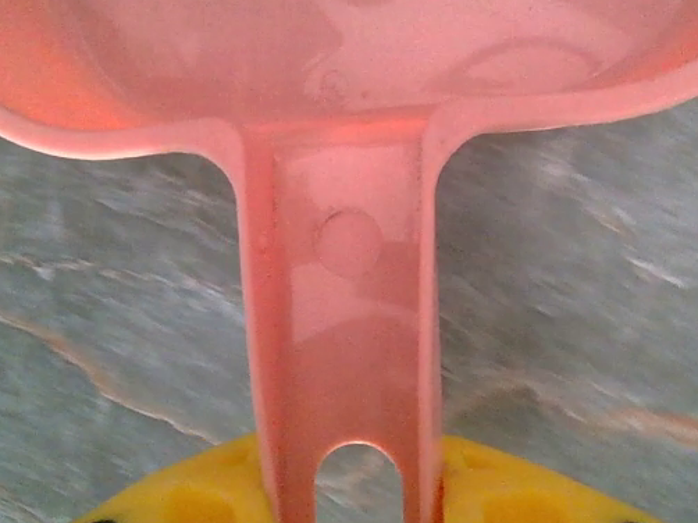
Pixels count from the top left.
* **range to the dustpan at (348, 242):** 0.075 meters.
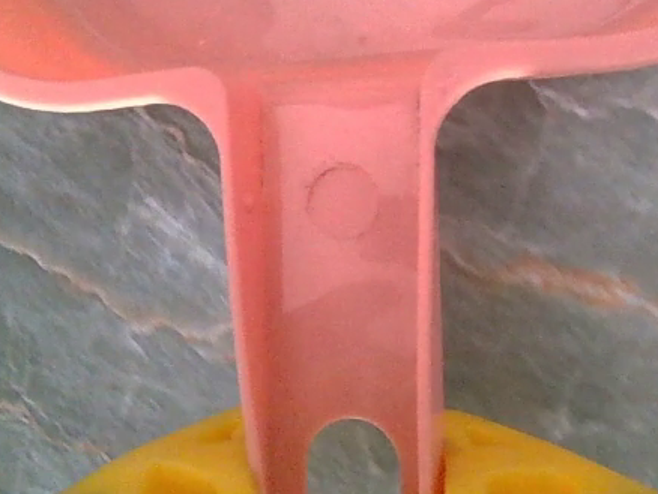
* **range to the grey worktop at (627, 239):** 0.096 meters.
